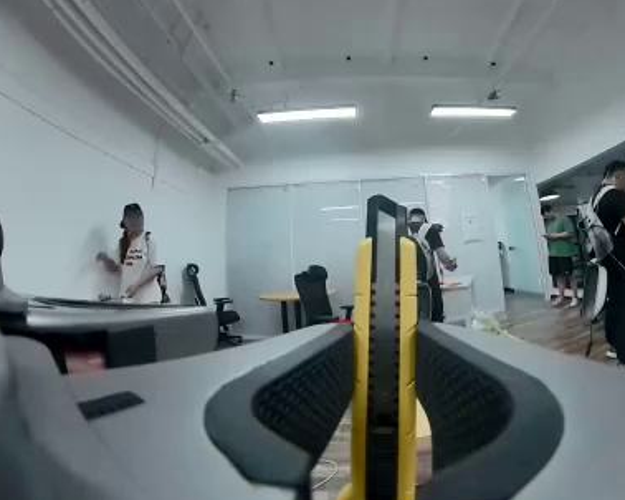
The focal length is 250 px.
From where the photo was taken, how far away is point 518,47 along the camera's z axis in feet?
5.93

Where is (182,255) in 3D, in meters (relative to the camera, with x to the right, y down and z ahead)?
(-1.718, 0.111, 3.356)

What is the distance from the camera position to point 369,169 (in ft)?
11.97

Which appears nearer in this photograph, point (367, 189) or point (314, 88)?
point (314, 88)

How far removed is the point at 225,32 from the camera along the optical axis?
230.9 centimetres

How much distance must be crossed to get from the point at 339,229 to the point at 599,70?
167.74 inches

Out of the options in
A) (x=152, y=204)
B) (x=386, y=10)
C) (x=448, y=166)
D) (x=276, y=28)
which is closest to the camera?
(x=386, y=10)

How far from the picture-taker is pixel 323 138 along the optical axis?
149.79 inches

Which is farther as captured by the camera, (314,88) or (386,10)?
(314,88)

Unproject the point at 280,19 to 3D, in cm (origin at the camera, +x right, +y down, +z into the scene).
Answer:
(-52.9, -245.9, 212.4)

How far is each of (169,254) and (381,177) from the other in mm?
3078

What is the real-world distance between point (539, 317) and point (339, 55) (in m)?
4.39

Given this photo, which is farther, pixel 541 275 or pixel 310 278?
pixel 541 275

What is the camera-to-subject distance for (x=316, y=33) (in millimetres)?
2289

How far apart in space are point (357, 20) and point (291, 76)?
1116 mm

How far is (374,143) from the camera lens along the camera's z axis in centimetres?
365.0

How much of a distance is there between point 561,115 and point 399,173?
2.77 m

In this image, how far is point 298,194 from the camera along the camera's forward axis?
3827mm

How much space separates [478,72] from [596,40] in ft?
5.62

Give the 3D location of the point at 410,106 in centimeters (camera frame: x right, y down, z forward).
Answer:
(143.6, -220.9, 323.2)

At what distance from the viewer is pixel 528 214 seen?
126.80 inches

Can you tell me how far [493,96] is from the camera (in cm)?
189.2

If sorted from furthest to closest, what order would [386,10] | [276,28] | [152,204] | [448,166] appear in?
[448,166] > [152,204] > [276,28] > [386,10]
